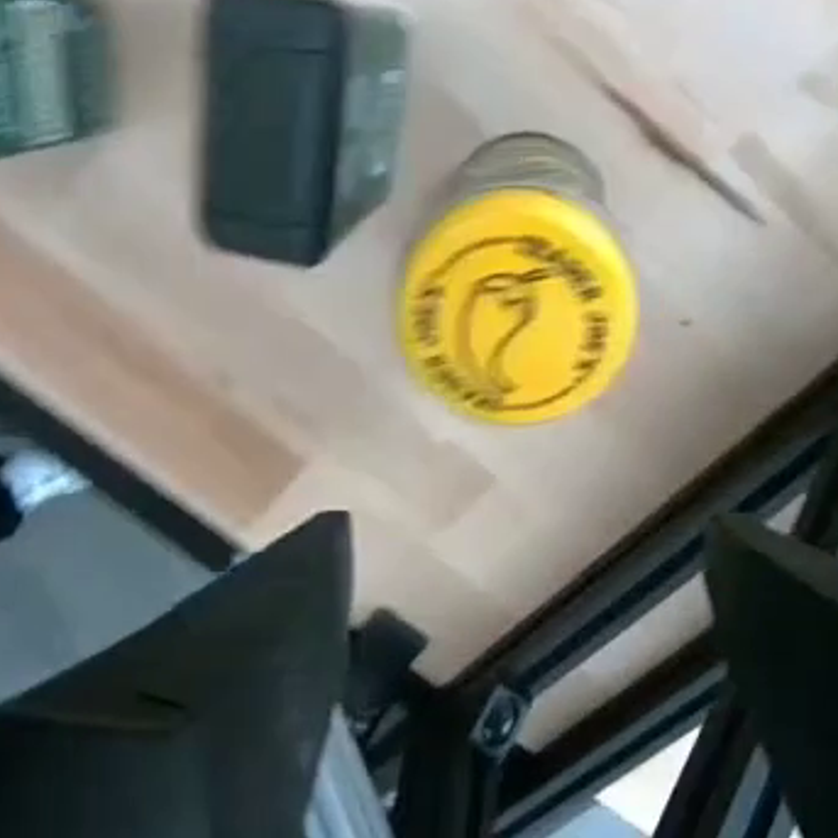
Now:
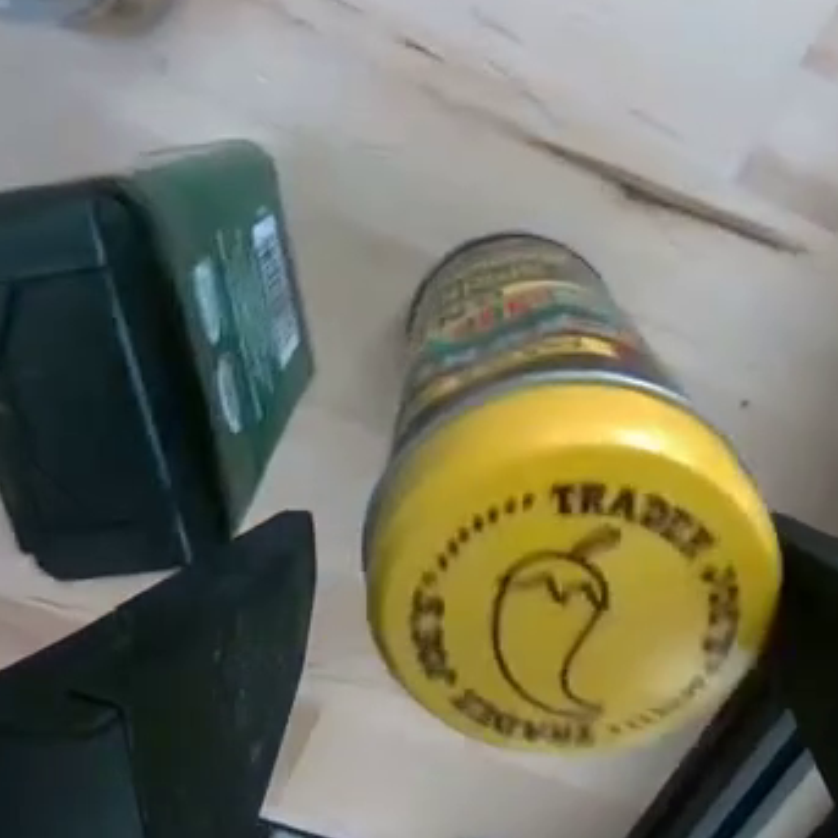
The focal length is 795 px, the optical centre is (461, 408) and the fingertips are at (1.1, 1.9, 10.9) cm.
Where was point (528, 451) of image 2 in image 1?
[514, 213]
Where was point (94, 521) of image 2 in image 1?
[251, 215]
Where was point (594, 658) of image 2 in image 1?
[517, 351]
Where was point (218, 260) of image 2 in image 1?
[369, 80]
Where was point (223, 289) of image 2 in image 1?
[367, 98]
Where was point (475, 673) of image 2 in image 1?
[446, 341]
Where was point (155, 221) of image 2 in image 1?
[347, 39]
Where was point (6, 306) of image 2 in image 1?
[250, 56]
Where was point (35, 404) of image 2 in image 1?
[243, 124]
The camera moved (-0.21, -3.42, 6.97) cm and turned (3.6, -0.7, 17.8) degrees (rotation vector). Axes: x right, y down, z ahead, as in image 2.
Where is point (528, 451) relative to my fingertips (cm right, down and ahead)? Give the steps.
Match in image 1: (514, 213)
Lens distortion: small
With the camera's turn undone = (514, 213) rotated by (-3.6, 0.7, -17.8) degrees = (469, 256)
Disparity in y = 256 - 451 = -195 px
Pixels from centre = 256 - 408 = -152 px
Depth = (focal length * move down - pixels from centre * move ahead) / disparity = (795 * (-3.42) - (-152) * 6.97) / (-195) = (-2718.9 - (-1059.44)) / (-195) = -1659.46 / (-195) = 8.5 cm
Right of the camera = (x - centre x) * depth / focal length = (528 - 461) * 8.5 / 795 = 0.7 cm
Down from the camera = (y - centre y) * depth / focal length = (451 - 408) * 8.5 / 795 = 0.5 cm
From the fingertips = (right, down, depth) - fingertips = (0.7, 0.5, 8.5) - (1.1, 1.9, 10.9) = (-0.4, -1.4, -2.4) cm
Between the fingers? no
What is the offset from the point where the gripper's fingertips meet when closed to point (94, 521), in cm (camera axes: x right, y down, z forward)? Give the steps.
Match in image 1: (251, 215)
Lens distortion: small
With the camera's turn undone = (251, 215) rotated by (-3.6, 0.7, -17.8) degrees = (223, 337)
Disparity in y = 337 - 521 = -184 px
Pixels from centre = 337 - 408 = -71 px
Depth = (focal length * move down - pixels from centre * move ahead) / disparity = (795 * (-3.42) - (-71) * 6.97) / (-184) = (-2718.9 - (-494.87)) / (-184) = -2224.03 / (-184) = 12.1 cm
Right of the camera = (x - centre x) * depth / focal length = (94 - 461) * 12.1 / 795 = -5.6 cm
Down from the camera = (y - centre y) * depth / focal length = (521 - 408) * 12.1 / 795 = 1.7 cm
From the fingertips = (right, down, depth) - fingertips = (-5.6, 1.7, 12.1) - (1.1, 1.9, 10.9) = (-6.7, -0.2, 1.2) cm
Between the fingers? no
